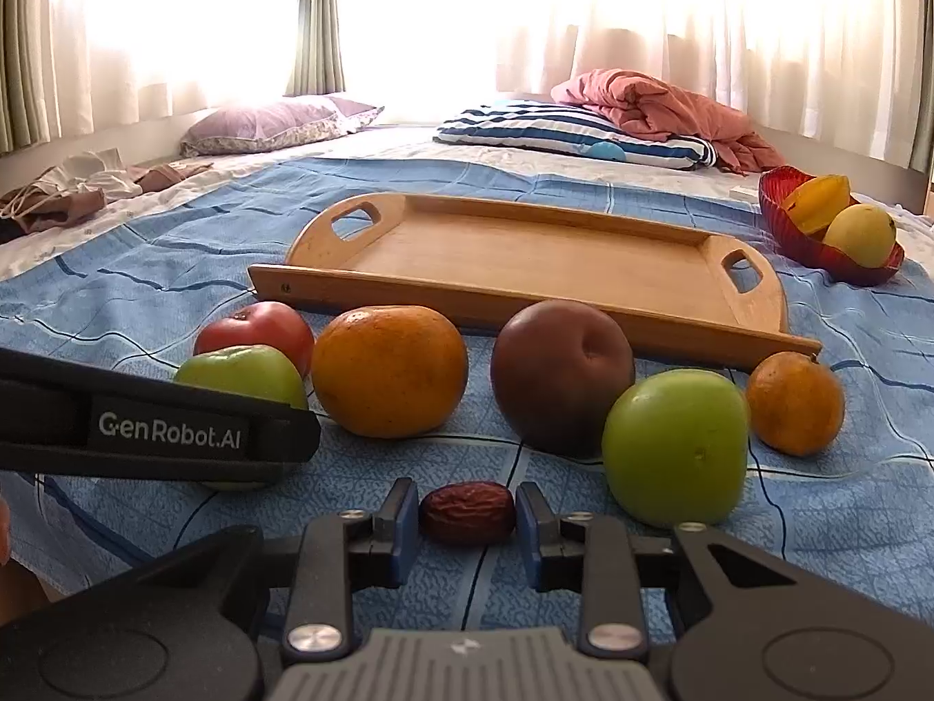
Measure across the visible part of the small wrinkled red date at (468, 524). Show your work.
Physical size ≈ 1.9 cm
Opposite edges: (468, 481), (468, 548)
Apparent size = 548 − 481 = 67 px
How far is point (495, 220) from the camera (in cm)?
52.5
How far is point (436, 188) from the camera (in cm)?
67.1
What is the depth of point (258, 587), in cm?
7.8
